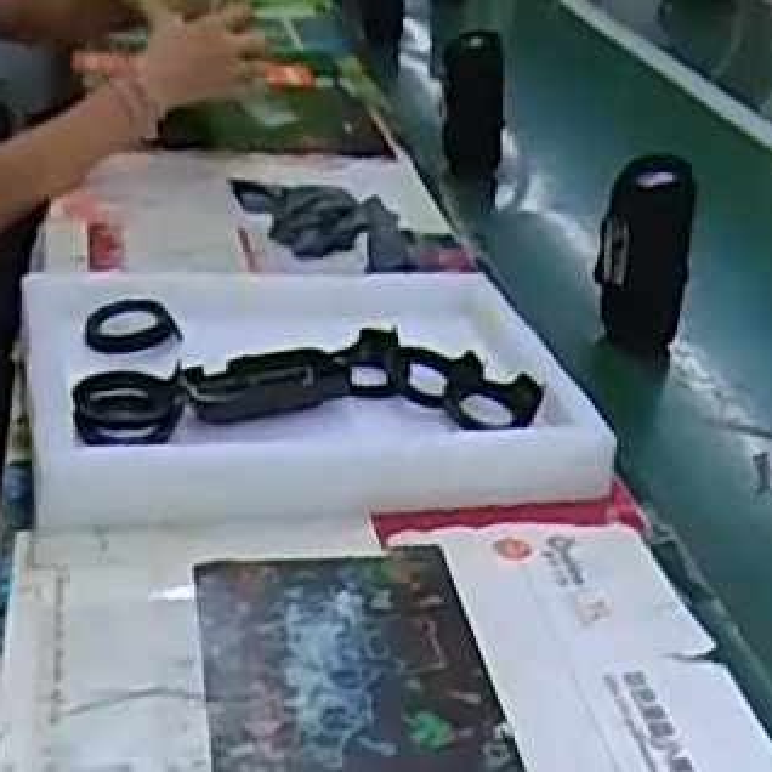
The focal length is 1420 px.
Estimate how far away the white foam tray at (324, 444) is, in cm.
97.0
